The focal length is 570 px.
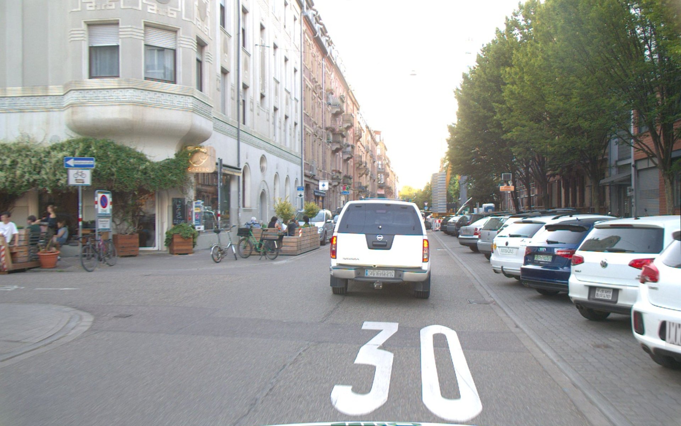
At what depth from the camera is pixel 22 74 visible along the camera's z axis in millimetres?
19287

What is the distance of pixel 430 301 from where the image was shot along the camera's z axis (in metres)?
10.2

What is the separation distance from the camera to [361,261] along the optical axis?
975 centimetres

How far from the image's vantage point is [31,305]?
937 cm

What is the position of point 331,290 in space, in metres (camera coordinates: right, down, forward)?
(-0.29, 1.49, 11.05)

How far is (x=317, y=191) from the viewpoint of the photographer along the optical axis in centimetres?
4793

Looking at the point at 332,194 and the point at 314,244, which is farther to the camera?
the point at 332,194

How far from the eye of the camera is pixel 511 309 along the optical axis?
371 inches

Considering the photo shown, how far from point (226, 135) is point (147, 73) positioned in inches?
250

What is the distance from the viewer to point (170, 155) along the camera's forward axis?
19.6m

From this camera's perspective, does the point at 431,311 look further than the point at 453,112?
No

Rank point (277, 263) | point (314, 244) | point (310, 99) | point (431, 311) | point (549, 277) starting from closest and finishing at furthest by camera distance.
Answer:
point (431, 311)
point (549, 277)
point (277, 263)
point (314, 244)
point (310, 99)

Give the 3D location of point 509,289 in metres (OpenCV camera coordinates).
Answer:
(3.34, 1.56, 11.70)

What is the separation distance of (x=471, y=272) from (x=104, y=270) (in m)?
10.0

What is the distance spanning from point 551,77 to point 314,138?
29.1m

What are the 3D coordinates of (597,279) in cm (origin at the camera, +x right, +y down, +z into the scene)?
(339, 89, 772)

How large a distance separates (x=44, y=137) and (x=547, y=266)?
1677 centimetres

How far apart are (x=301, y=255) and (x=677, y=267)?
15715 mm

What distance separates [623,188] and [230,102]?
76.6 ft

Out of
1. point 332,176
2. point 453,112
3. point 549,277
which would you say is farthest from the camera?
point 332,176

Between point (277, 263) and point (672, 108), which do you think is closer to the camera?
point (277, 263)

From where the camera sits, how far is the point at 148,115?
1841cm

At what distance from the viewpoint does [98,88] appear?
18.2 m
